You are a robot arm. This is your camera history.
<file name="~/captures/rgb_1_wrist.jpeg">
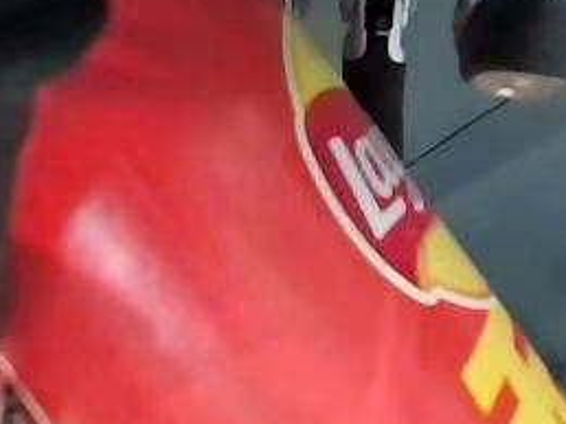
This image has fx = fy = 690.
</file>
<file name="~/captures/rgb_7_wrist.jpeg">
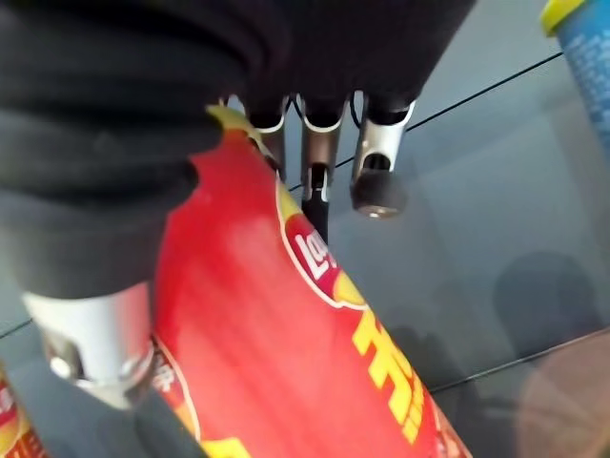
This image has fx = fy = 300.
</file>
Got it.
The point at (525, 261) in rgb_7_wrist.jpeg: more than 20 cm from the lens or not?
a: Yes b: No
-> a
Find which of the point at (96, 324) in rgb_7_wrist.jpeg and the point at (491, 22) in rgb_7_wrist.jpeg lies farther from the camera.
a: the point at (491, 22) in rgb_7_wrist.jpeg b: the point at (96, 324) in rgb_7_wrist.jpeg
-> a
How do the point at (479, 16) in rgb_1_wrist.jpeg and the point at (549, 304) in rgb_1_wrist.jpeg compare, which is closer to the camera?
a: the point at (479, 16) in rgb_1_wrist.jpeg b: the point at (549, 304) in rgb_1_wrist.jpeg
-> a
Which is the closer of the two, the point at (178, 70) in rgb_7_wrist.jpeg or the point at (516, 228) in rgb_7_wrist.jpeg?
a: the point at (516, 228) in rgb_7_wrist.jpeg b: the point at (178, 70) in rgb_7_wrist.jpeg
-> b
